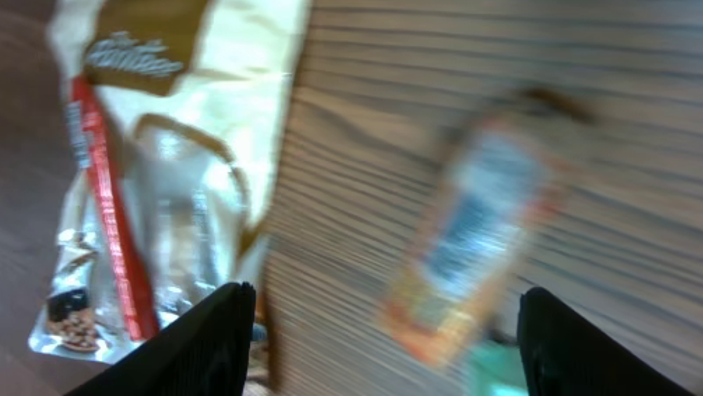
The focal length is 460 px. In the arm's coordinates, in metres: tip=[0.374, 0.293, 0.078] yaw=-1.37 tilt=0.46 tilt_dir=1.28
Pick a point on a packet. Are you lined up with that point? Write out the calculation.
Packet: at (176, 30)
Spot straight below the gripper: (433, 250)
Offset right in the picture ≈ -0.133 m
Offset up in the picture ≈ 0.059 m
Picture right, in the arm's axes = (cos(yaw), sin(yaw)) = (cos(-1.37), sin(-1.37)) = (0.199, -0.980)
Picture up, in the arm's axes = (-sin(yaw), cos(yaw)) = (0.980, 0.199)
Move = offset right × picture right + offset up × picture up = -0.133 × (0.199, -0.980) + 0.059 × (0.980, 0.199) = (0.031, 0.142) m
Goal = tip + move = (0.374, 0.293) + (0.031, 0.142) = (0.405, 0.435) m
Length of the move = √(0.031² + 0.142²) = 0.145 m
Lined up (within 0.02 m)? 0.145 ≥ 0.02, so no
